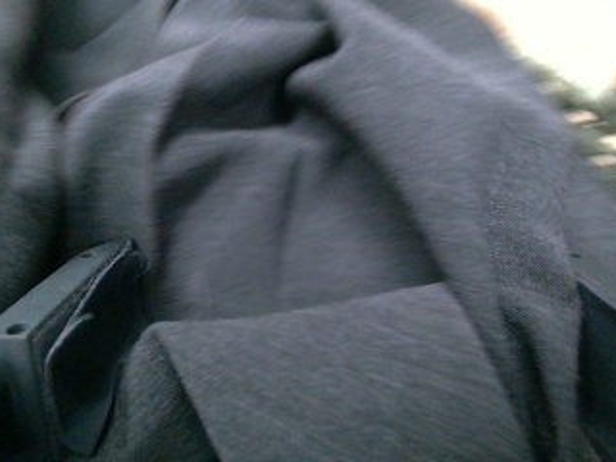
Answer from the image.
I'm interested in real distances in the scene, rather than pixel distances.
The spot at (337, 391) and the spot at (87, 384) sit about 4.3cm from each other.
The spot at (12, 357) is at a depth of 5.9cm.
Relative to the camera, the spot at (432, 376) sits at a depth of 6.3cm.
